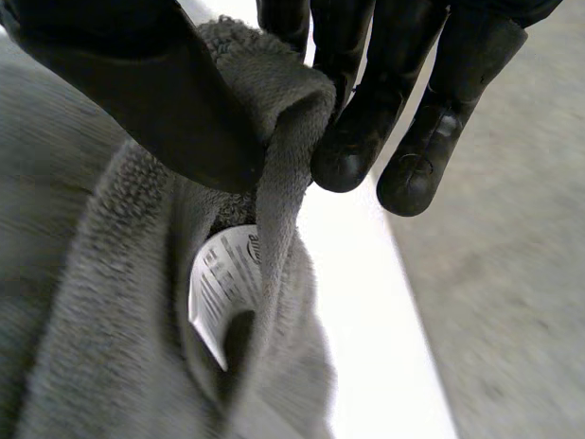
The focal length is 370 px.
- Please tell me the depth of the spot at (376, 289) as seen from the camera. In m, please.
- 0.522 m.
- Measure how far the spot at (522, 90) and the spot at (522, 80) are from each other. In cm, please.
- 1.6 cm.
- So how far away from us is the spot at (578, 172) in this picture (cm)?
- 53.4 cm.
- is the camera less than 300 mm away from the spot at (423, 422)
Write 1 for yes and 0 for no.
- 0
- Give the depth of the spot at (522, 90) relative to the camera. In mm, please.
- 589 mm.
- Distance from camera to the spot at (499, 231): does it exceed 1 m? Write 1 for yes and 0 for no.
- 0
